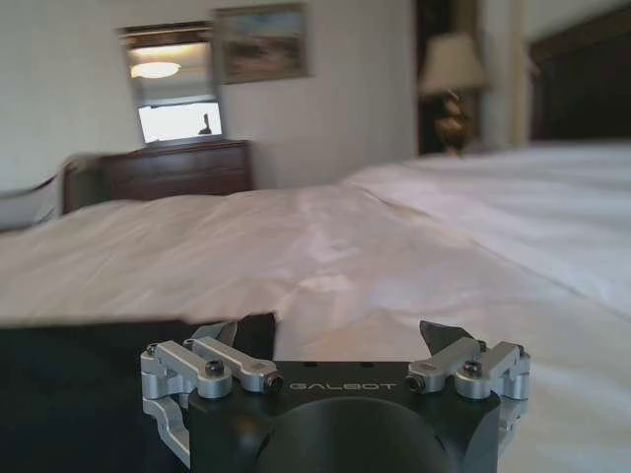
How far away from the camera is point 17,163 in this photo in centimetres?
341.4

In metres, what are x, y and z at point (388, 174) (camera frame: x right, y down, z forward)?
(0.245, -0.203, 1.210)

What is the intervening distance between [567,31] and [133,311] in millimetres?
2035

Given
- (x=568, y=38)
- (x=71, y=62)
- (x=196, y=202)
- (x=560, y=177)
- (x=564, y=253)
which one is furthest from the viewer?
(x=71, y=62)

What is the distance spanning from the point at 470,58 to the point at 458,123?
36.8cm

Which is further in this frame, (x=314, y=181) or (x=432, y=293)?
(x=314, y=181)

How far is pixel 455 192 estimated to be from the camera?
0.731 m

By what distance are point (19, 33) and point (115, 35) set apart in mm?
765

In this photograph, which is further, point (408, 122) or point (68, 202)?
point (408, 122)

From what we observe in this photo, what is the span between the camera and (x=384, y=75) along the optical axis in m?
3.564

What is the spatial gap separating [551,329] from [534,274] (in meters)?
0.151

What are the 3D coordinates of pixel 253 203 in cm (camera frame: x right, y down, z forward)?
(-18.8, -12.0, 127.9)

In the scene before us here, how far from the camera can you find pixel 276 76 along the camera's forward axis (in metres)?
3.470

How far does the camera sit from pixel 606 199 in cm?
46.3

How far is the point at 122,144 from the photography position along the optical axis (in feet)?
11.387

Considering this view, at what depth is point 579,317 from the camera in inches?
14.17

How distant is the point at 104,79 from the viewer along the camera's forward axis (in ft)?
10.935

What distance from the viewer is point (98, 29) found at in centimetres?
324.0

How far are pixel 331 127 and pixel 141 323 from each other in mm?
3472

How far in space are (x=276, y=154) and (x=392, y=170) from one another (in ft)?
8.408

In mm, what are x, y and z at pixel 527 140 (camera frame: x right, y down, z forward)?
(1158, -530, 2041)

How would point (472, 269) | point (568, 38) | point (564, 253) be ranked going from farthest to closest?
point (568, 38), point (472, 269), point (564, 253)

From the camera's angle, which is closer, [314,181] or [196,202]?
[196,202]
